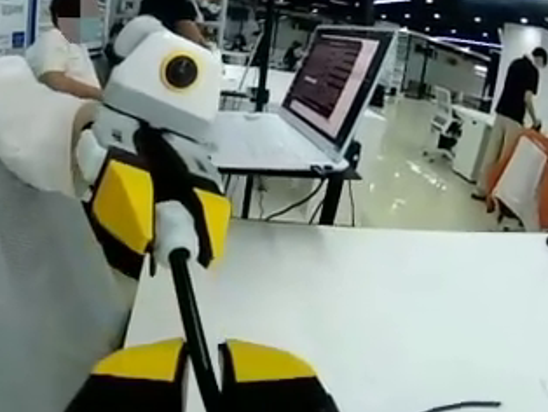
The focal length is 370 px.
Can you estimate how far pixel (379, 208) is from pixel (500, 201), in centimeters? around 94.2 cm
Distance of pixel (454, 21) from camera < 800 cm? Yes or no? yes
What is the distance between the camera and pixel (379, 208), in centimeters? around 270.1 cm
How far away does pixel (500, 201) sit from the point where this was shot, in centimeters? around 232.4 cm
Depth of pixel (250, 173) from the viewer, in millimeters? around 560 mm
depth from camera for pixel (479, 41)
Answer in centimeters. around 446.9 cm
